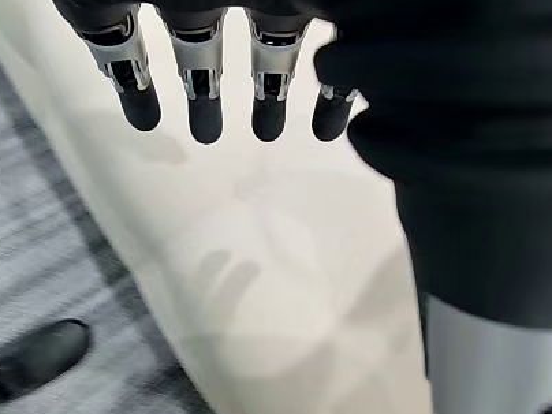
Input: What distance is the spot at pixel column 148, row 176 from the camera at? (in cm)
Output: 31.8 centimetres
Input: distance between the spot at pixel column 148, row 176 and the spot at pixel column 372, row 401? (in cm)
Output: 21.9 centimetres
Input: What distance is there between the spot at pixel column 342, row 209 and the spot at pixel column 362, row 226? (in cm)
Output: 1.9 centimetres
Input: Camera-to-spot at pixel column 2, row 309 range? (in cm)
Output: 53.9 centimetres
